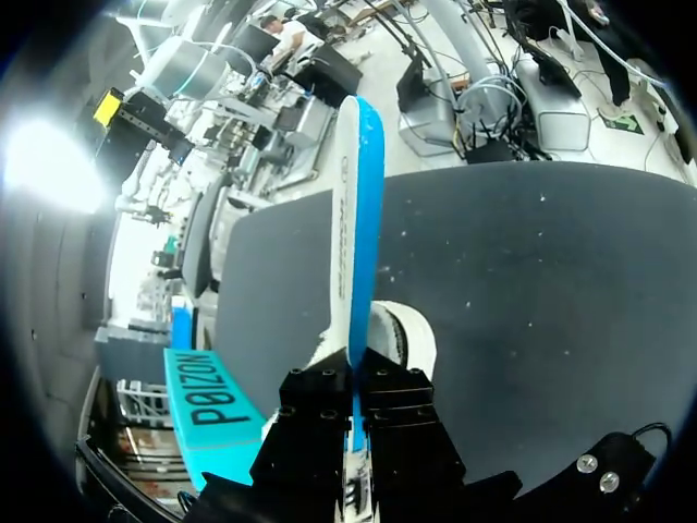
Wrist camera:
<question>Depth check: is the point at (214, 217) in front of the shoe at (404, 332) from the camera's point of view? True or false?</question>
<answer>false</answer>
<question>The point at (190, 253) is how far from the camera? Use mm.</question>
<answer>about 1392mm</answer>
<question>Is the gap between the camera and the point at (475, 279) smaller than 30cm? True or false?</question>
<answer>true</answer>
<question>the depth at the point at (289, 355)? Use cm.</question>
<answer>about 28.8cm</answer>
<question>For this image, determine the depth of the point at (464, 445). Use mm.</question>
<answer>about 125mm</answer>
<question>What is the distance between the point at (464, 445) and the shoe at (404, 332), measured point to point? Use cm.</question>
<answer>about 11.2cm</answer>
